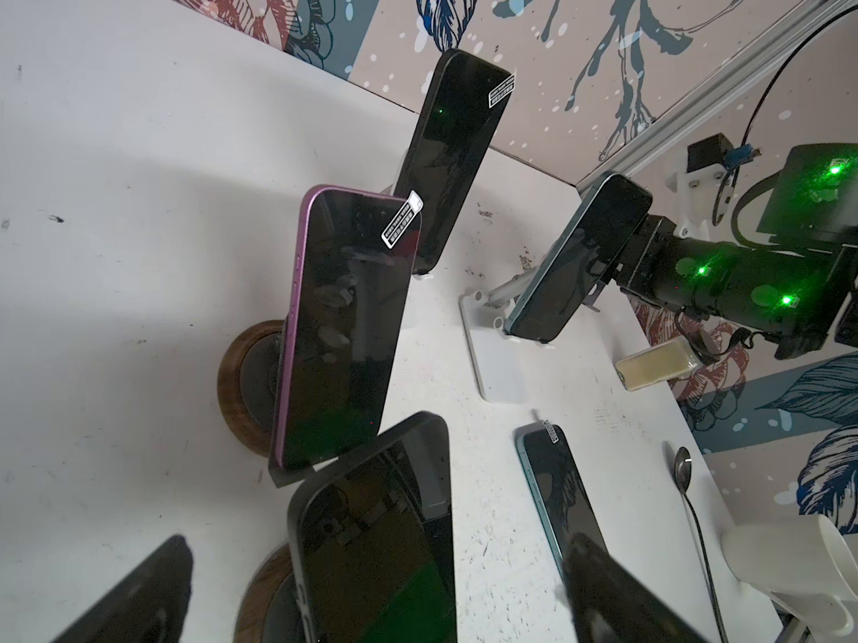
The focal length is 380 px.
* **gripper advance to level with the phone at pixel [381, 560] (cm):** 2.7
